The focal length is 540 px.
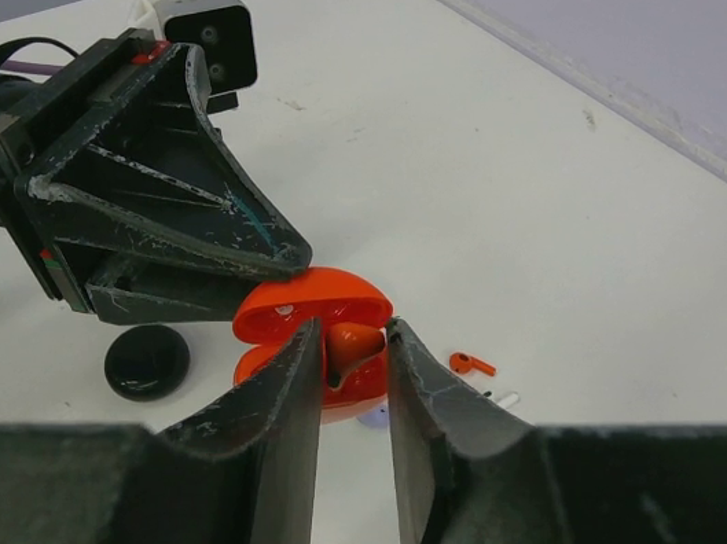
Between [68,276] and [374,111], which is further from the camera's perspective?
[374,111]

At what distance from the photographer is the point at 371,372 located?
0.523 feet

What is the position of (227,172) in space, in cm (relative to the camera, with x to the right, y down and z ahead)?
(-4.5, -3.3, 17.9)

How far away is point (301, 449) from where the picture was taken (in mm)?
107

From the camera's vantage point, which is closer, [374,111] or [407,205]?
[407,205]

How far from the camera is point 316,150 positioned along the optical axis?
1.522ft

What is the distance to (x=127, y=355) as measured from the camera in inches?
12.44

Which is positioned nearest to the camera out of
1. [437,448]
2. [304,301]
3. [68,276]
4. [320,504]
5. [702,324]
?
[437,448]

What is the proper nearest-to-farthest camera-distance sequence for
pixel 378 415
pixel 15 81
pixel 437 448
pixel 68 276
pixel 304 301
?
pixel 437 448 < pixel 304 301 < pixel 68 276 < pixel 15 81 < pixel 378 415

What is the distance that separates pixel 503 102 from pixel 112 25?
1.329ft

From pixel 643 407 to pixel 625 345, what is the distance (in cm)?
4.6

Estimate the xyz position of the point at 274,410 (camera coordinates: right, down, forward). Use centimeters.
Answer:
(-1.4, 2.2, 8.5)

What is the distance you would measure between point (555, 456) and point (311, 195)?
405 mm

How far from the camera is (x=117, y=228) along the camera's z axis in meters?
0.155

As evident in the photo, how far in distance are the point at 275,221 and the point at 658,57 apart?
18.88 inches

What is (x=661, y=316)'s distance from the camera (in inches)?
15.73

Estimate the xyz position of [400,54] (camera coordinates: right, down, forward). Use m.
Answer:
(0.039, -0.230, 0.564)

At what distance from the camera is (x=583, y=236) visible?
0.438 meters

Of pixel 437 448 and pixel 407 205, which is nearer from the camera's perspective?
pixel 437 448

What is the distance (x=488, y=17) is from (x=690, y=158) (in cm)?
26.5

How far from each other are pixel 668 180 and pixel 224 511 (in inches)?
21.19

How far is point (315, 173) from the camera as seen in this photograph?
44.7 centimetres

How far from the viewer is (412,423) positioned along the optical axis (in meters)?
0.096
